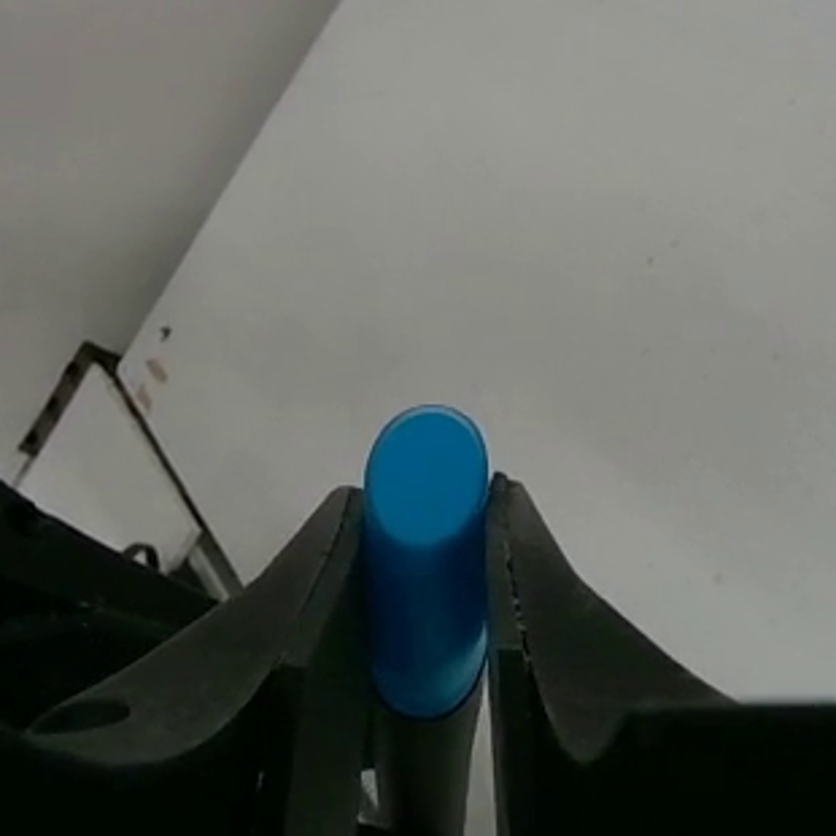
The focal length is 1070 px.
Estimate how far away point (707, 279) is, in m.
0.403
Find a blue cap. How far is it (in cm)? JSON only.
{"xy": [427, 470], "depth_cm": 13.4}
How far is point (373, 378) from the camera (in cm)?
51.6
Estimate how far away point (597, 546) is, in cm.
40.0
